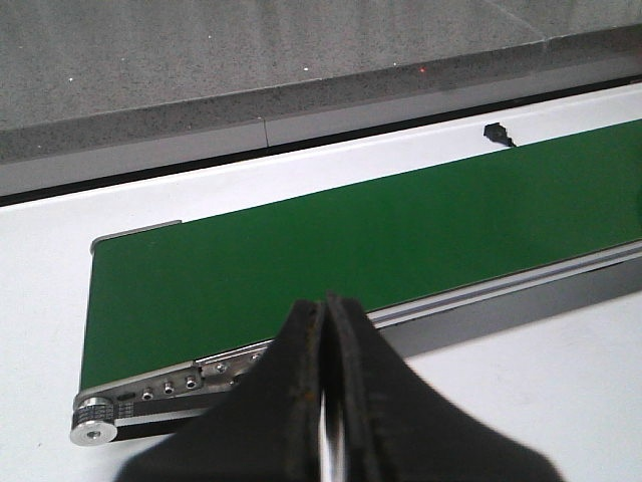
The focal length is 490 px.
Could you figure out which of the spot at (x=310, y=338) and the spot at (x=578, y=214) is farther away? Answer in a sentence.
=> The more distant is the spot at (x=578, y=214).
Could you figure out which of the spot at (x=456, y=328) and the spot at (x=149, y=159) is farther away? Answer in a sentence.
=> The more distant is the spot at (x=149, y=159).
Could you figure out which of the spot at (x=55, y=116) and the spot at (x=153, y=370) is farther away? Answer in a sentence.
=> The more distant is the spot at (x=55, y=116).
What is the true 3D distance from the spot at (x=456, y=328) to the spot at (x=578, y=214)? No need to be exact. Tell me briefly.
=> Somewhere around 142 millimeters.
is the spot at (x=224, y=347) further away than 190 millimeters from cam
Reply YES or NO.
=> YES
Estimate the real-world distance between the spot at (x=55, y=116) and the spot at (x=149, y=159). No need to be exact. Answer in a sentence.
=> That's roughly 110 millimeters.
